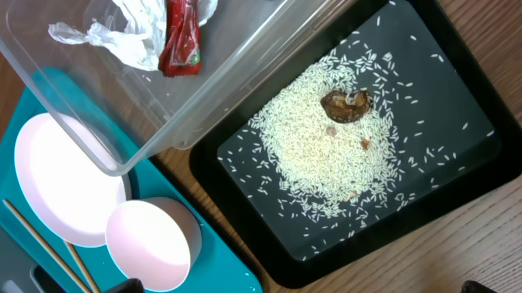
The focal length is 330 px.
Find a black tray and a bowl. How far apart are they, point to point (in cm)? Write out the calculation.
Black tray: at (301, 248), depth ≈ 37.7 cm
Bowl: at (153, 231), depth ≈ 41.3 cm
Difference across the image ≈ 18.9 cm
Depth difference = 41.3 - 37.7 = 3.6 cm
Straight-line distance = √(difference across the image² + depth difference²) = √(18.9² + 3.6²) = 19.2 cm
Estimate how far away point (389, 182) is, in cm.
32.3
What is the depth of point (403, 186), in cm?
32.0
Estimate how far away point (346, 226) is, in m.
0.35
